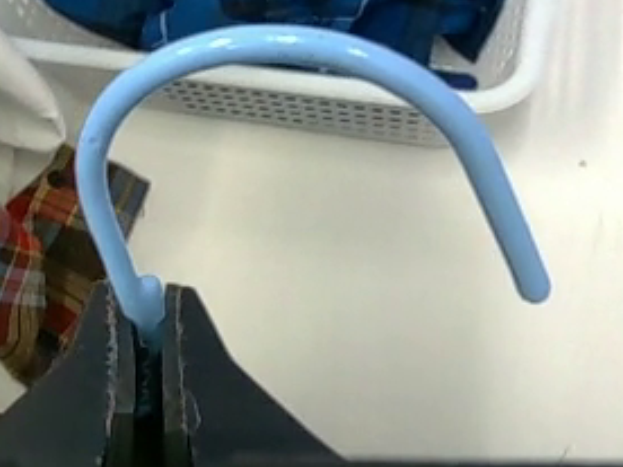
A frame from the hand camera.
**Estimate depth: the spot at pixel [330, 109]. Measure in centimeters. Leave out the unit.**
55.1

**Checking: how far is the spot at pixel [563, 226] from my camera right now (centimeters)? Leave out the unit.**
56.9

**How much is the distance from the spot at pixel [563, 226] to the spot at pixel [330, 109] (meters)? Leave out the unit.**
0.157

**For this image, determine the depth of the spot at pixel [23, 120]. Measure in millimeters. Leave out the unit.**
530

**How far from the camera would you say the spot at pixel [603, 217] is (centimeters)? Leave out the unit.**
57.0

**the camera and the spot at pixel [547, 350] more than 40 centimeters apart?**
Yes.

